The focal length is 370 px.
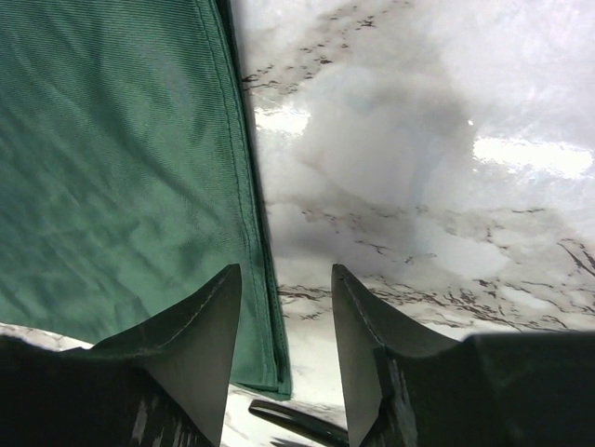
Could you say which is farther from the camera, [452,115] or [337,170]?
[337,170]

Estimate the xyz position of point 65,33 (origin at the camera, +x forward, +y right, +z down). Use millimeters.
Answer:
(125, -81, -66)

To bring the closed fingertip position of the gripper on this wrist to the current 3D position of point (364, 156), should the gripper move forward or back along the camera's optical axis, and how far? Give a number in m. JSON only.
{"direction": "back", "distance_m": 0.031}

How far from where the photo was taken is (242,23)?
106 millimetres

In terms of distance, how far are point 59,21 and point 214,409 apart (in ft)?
0.45

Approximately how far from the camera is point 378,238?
13.6cm

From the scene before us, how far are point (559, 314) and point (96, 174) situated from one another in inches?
7.67

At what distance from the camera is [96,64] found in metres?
0.13

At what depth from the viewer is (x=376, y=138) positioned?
0.373 feet

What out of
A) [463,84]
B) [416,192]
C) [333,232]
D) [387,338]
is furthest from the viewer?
[333,232]

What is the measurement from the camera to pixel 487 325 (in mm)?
143

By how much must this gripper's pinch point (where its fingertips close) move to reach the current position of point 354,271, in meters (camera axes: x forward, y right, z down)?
(0.000, 0.028, -0.001)

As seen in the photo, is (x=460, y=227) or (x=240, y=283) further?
(x=240, y=283)

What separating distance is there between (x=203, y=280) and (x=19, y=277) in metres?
0.15

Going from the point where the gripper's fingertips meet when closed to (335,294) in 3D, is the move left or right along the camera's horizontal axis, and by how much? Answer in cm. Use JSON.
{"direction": "right", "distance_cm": 1.9}

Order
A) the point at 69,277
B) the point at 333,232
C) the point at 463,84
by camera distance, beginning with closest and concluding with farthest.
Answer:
1. the point at 463,84
2. the point at 333,232
3. the point at 69,277

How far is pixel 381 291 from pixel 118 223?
128 millimetres

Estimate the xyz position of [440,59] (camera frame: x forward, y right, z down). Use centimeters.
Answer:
(9.6, 3.7, -4.4)

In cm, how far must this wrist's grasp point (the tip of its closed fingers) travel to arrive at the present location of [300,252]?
1.1

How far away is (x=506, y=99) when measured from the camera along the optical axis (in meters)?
0.10

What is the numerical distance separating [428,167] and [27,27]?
14.7 cm

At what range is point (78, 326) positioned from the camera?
0.26 m

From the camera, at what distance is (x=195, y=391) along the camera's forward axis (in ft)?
0.28

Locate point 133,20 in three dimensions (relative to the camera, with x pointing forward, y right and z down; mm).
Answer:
(114, -53, -65)

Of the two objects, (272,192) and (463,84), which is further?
(272,192)

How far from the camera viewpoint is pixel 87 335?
26.2 cm

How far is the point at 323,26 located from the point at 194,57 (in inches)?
1.67
